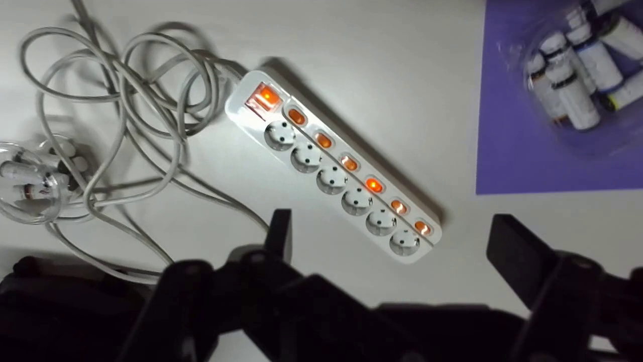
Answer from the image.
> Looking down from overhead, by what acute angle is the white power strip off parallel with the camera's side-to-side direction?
40°
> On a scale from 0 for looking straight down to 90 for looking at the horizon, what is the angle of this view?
25°
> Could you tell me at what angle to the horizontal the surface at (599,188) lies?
0°
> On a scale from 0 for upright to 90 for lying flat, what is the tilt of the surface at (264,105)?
89°
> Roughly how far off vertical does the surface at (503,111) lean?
89°
